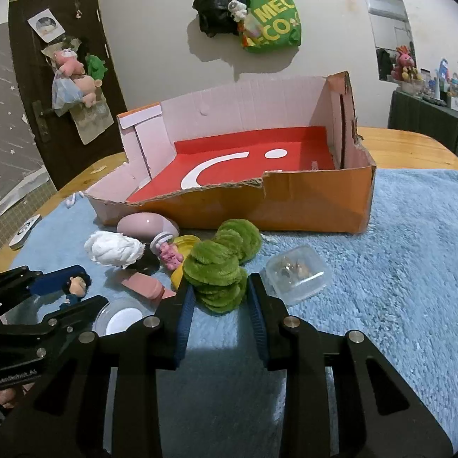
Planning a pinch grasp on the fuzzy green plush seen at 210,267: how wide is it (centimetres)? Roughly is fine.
Probably around 3 centimetres.

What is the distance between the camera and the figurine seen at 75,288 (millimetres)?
It's about 148 millimetres away.

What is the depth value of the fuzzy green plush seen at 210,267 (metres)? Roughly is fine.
0.11 metres.

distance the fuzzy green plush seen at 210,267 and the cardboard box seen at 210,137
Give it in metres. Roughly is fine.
approx 0.28 metres

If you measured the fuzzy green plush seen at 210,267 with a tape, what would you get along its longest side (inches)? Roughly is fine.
Roughly 2 inches.

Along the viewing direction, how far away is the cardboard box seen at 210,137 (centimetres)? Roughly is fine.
34 centimetres or so.

